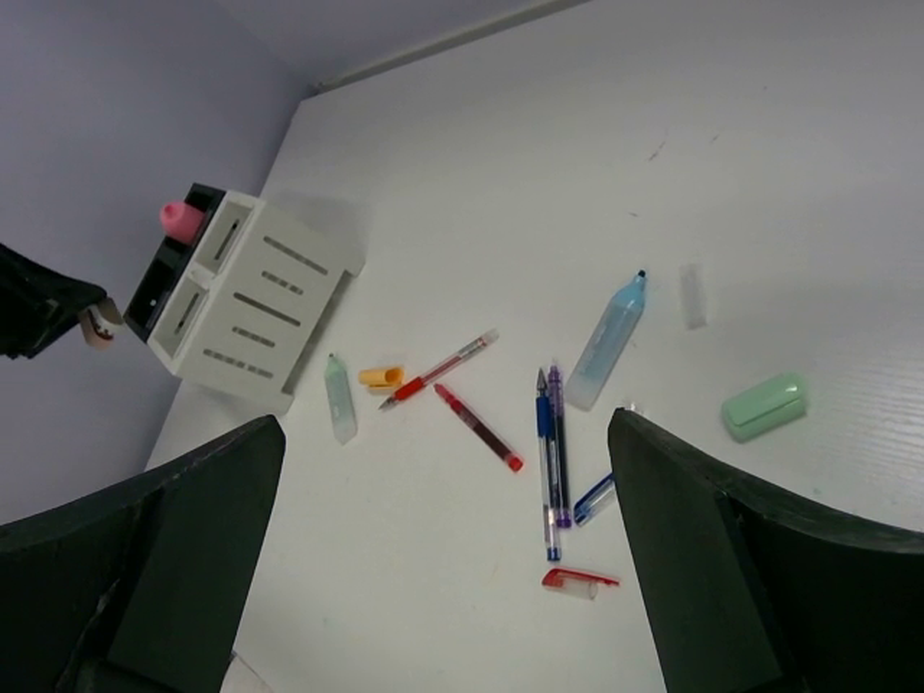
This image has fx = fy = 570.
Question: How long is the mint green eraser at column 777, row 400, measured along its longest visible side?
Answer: ~44mm

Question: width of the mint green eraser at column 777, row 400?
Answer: ~25mm

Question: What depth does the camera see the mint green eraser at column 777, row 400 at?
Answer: ~308mm

